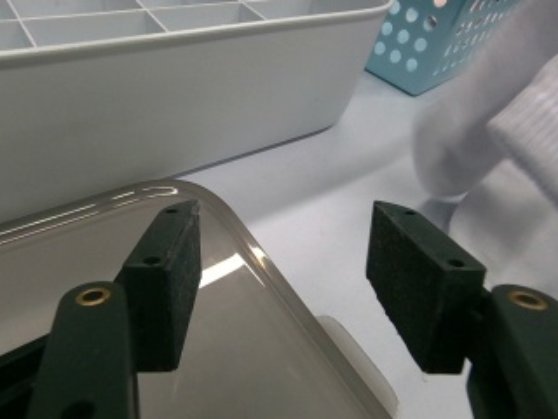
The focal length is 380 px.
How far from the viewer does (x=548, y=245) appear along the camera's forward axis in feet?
0.73

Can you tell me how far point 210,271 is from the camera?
0.16m

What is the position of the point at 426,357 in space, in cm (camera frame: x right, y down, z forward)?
(2.9, 3.0, 7.8)

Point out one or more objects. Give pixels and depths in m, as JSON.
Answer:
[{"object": "sock", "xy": [541, 123], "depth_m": 0.141}]

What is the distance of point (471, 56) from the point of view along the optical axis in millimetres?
340

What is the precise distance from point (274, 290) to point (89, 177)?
0.09 meters

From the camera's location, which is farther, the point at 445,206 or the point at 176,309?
the point at 445,206

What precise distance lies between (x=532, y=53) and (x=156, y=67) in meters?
0.14

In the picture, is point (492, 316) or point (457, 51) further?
point (457, 51)

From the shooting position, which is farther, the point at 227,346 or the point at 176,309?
the point at 227,346

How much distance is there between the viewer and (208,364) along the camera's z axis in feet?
0.44

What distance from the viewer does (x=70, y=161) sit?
147 mm

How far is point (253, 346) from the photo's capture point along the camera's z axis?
143 millimetres

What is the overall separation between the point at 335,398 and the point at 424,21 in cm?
25.5

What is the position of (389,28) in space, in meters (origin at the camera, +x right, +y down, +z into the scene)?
(0.083, -0.137, 0.293)

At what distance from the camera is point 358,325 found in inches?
6.42

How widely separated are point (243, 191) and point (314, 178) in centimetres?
4.4

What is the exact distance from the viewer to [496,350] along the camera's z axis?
64 mm
